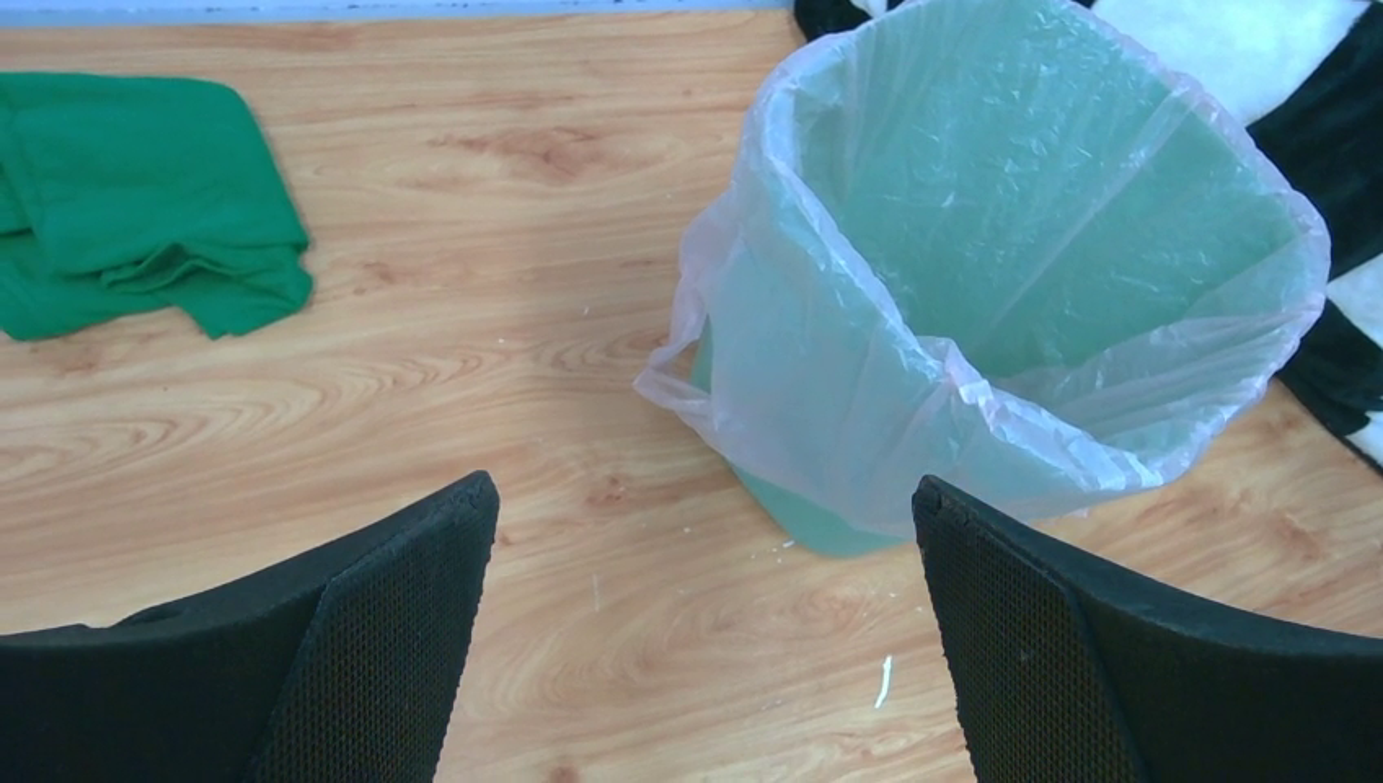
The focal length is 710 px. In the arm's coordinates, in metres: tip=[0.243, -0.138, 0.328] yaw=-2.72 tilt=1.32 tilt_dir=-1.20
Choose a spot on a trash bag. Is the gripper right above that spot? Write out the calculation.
Trash bag: pixel (1005, 253)
Going straight down, the gripper lands at: (604, 645)
Error right in the picture ≈ 0.199 m
Error up in the picture ≈ 0.201 m
Picture right, in the arm's axes = (cos(yaw), sin(yaw)) = (cos(-2.72), sin(-2.72)) = (-0.912, -0.409)
Picture up, in the arm's axes = (-sin(yaw), cos(yaw)) = (0.409, -0.912)
Move = error right · picture right + error up · picture up = 0.199 · (-0.912, -0.409) + 0.201 · (0.409, -0.912) = (-0.099, -0.265) m
Target = tip + move = (0.243, -0.138) + (-0.099, -0.265) = (0.144, -0.403) m
Length of the move = √((-0.099)² + (-0.265)²) = 0.283 m
Lined up (within 0.02 m)? 0.283 ≥ 0.02, so no
